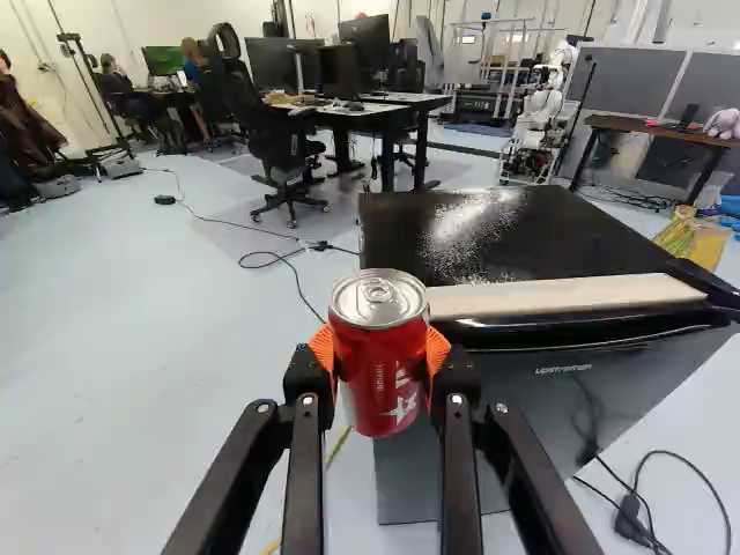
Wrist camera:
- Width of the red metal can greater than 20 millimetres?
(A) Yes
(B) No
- (A)
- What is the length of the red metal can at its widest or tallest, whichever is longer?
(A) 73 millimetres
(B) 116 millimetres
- (B)
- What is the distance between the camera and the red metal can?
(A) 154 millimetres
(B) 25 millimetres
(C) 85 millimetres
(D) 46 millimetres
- (A)
